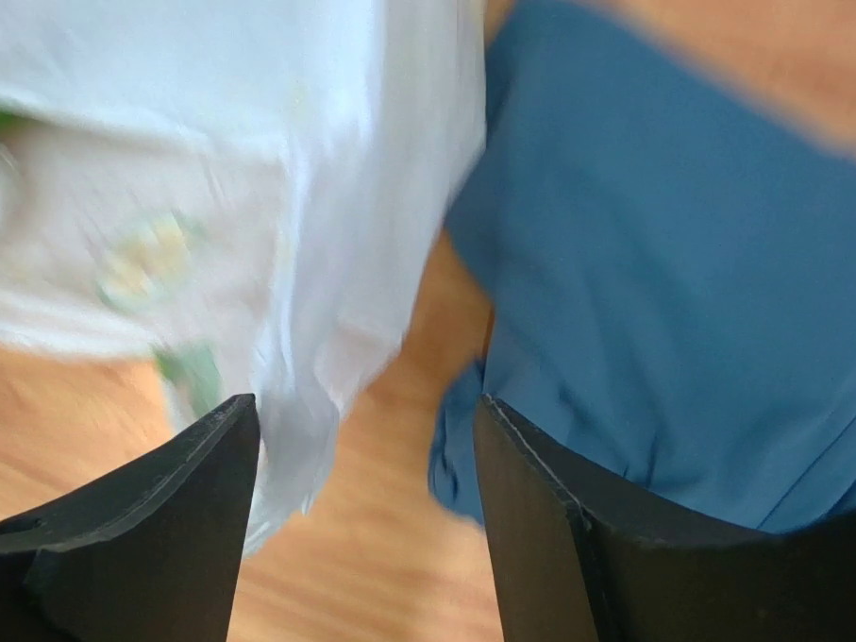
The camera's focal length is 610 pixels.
- fingertip-to-bag at pixel column 195, row 170 distance: 226 mm
